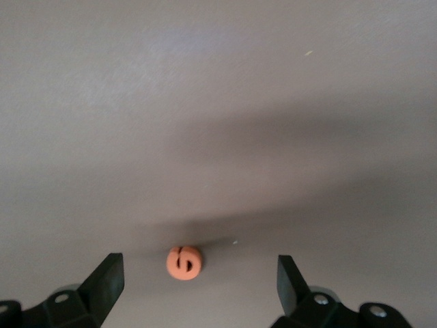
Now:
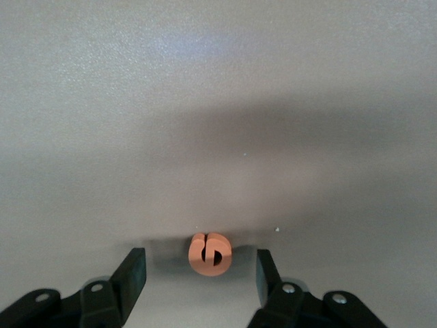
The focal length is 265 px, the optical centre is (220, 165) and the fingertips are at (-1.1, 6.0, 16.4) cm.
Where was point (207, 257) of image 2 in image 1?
[181, 265]
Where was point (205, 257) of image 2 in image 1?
[180, 265]
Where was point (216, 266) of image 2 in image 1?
[189, 272]
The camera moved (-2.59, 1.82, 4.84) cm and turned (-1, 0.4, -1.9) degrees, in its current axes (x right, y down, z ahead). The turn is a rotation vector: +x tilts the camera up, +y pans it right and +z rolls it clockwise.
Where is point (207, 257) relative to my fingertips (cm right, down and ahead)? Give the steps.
Match in image 1: (181, 265)
Lens distortion: small
Corrected for the turn = (181, 265) rotated by (1, -0.4, 1.9) degrees = (176, 258)
Parallax in x = 176 − 207 = -31 px
Pixels from centre = 176 − 220 = -44 px
Depth = (focal length × move right − pixels from centre × move ahead) / parallax = (265 × (-2.59) − (-44) × 4.84) / (-31) = (-686.35 − (-212.96)) / (-31) = -473.39 / (-31) = 15.3 cm
Right of the camera = (x − centre x) × depth / focal length = (207 − 220) × 15.3 / 265 = -0.8 cm
Down from the camera = (y − centre y) × depth / focal length = (257 − 165) × 15.3 / 265 = 5.3 cm
Offset = (right, down, depth) − fingertips = (-0.8, 5.3, 15.3) − (-1.1, 6.0, 16.4) = (0.3, -0.7, -1.1) cm
Would closing now pinch that exact spot? yes
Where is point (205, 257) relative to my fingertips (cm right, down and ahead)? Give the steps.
Match in image 1: (180, 265)
Lens distortion: small
Corrected for the turn = (180, 265) rotated by (1, -0.4, 1.9) degrees = (175, 258)
Parallax in x = 175 − 205 = -30 px
Pixels from centre = 175 − 220 = -45 px
Depth = (focal length × move right − pixels from centre × move ahead) / parallax = (265 × (-2.59) − (-45) × 4.84) / (-30) = (-686.35 − (-217.8)) / (-30) = -468.55 / (-30) = 15.6 cm
Right of the camera = (x − centre x) × depth / focal length = (205 − 220) × 15.6 / 265 = -0.9 cm
Down from the camera = (y − centre y) × depth / focal length = (257 − 165) × 15.6 / 265 = 5.4 cm
Offset = (right, down, depth) − fingertips = (-0.9, 5.4, 15.6) − (-1.1, 6.0, 16.4) = (0.2, -0.6, -0.8) cm
Would closing now pinch that exact spot? yes
